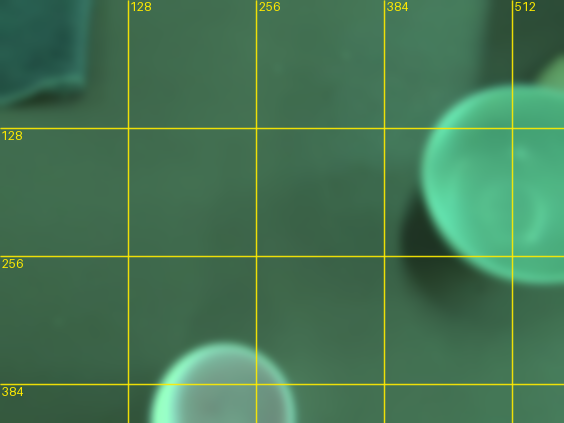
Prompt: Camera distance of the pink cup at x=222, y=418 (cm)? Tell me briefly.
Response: Roughly 35.5cm.

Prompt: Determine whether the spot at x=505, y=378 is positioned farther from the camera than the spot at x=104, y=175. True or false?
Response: false

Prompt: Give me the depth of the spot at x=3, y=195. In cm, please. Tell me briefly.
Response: I'd say 42.8cm.

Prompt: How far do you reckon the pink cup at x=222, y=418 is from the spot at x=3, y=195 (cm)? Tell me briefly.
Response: Approximately 24.7cm.

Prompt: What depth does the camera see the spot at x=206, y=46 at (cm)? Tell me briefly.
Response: The camera is 45.4cm from the spot at x=206, y=46.

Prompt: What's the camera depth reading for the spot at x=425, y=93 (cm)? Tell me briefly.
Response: 42.1cm from the camera.

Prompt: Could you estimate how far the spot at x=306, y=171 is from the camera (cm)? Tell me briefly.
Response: Its depth is about 41.0cm.

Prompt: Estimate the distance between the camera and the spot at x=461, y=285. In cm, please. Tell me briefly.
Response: Close to 37.1cm.

